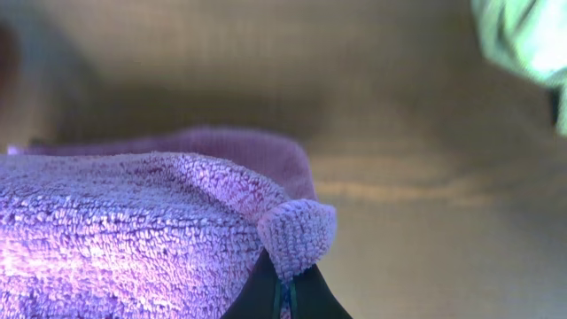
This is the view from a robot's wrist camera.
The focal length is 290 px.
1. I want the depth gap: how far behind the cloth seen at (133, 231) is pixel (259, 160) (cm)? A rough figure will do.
About 14 cm.
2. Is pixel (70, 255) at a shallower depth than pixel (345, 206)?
Yes.
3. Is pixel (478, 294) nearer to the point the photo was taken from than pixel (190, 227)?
No.
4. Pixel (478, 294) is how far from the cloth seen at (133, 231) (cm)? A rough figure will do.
About 30 cm.
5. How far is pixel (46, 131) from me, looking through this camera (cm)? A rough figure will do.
About 30 cm.
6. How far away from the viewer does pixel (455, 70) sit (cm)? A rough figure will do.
About 29 cm.
